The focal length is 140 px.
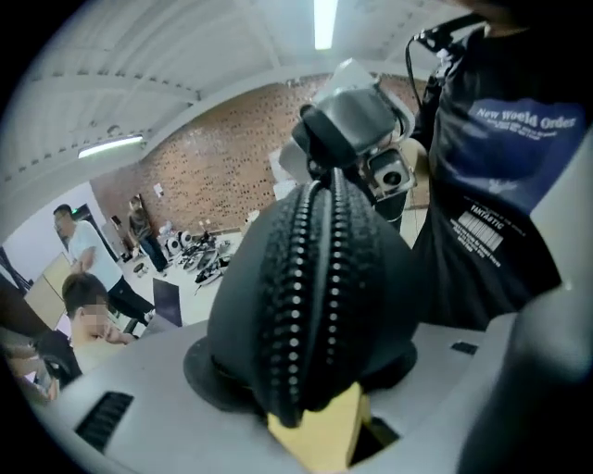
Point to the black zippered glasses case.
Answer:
(310, 305)

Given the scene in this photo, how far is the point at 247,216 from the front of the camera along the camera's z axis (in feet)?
9.159

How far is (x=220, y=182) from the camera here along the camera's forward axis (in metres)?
2.402

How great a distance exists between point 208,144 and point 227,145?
40.2cm

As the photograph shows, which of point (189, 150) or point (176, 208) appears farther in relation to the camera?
point (176, 208)

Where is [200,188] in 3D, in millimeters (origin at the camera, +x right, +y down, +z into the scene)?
(-2084, -1074, 2476)

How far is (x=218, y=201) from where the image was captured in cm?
262.8

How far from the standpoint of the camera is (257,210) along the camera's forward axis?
8.901 feet

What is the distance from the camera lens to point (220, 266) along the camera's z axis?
1.817 meters

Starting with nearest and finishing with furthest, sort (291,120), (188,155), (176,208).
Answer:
(291,120) < (188,155) < (176,208)

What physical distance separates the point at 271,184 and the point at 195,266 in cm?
192.6

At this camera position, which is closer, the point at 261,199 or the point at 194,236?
the point at 261,199

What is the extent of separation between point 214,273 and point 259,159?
1.948 m

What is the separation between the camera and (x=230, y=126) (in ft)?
5.994

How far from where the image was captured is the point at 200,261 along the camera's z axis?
209.0 cm

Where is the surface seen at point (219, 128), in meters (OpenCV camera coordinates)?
(-1.398, -1.927, 1.836)

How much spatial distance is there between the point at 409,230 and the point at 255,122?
297.4cm

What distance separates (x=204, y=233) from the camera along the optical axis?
2946 millimetres
